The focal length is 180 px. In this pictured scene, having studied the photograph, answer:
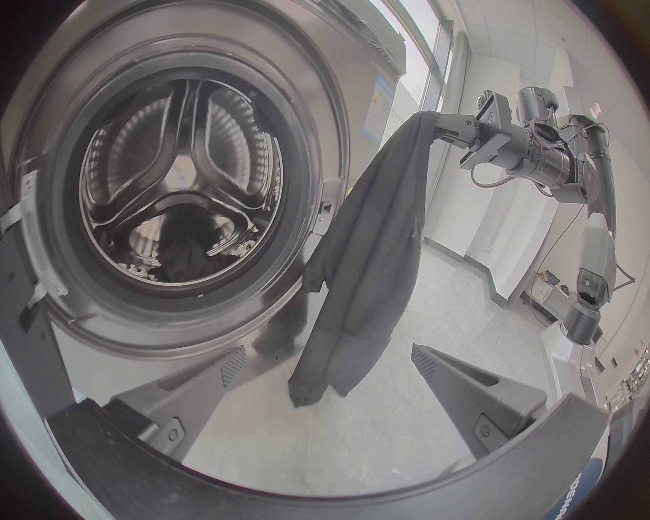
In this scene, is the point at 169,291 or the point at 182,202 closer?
the point at 169,291

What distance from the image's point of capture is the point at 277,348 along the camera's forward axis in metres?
0.40

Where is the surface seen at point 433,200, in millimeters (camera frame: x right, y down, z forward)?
(1301, -703, 1845)

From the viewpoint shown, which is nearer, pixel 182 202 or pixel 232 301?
pixel 232 301

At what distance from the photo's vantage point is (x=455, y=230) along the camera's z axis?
70.49 inches

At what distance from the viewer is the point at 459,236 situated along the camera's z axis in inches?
70.26

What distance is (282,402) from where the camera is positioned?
379 millimetres

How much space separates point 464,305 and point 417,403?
928 millimetres

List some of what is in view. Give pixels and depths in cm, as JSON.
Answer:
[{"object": "drum", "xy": [180, 188], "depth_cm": 31.8}]

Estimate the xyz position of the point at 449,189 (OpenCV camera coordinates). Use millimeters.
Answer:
(1437, -802, 1688)

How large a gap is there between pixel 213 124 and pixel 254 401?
68.5 cm

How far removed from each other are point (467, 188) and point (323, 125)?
219.3 cm

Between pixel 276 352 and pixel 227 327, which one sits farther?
pixel 276 352

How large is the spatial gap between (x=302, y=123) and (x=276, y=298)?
283 mm

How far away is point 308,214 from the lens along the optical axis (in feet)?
0.89

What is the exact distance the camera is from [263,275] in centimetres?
27.2

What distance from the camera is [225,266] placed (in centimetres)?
34.7

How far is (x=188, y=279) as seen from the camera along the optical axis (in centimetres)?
27.3
